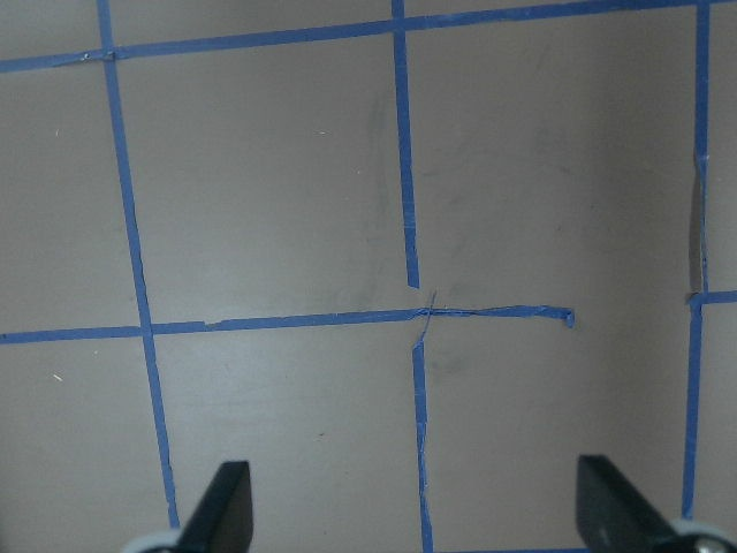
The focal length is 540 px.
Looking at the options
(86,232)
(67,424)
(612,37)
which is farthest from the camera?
(67,424)

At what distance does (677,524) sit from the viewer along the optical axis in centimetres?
48.8

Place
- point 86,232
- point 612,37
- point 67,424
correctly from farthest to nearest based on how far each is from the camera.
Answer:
point 67,424 → point 86,232 → point 612,37

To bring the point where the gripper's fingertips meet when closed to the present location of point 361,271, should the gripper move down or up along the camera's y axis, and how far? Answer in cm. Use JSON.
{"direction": "up", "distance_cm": 6.4}

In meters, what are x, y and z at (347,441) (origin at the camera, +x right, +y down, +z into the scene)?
(-0.021, 0.151, 0.493)

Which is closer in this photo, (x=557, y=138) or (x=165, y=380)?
(x=557, y=138)

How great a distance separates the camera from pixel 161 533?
52.4 centimetres

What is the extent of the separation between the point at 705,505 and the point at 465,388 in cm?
24.5

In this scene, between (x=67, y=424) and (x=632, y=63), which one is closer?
(x=632, y=63)

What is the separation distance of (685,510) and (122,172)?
0.59 metres

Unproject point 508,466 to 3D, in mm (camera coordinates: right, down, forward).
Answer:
(126, 171, 488)

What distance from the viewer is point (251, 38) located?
16.99 inches

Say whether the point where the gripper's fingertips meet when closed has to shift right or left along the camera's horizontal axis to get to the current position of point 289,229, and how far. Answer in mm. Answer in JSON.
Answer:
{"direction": "left", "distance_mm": 81}

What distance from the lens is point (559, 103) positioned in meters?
0.43

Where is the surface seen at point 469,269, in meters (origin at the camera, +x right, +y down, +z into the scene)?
(0.085, -0.008, 0.456)

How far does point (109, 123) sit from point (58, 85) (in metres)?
0.05

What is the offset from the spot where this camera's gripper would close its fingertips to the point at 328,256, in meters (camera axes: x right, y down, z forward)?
(-0.048, -0.077, 0.301)

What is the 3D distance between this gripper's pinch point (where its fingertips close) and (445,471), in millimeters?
358

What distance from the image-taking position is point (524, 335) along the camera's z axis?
0.46 meters

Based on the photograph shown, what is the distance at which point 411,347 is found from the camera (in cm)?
47.2

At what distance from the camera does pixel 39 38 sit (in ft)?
1.45

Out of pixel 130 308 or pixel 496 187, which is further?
pixel 130 308

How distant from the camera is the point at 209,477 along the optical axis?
509 millimetres

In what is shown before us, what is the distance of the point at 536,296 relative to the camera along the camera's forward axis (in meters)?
0.46

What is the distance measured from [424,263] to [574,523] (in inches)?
11.11

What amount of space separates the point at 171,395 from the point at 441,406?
249 millimetres

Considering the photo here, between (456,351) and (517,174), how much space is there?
0.524ft
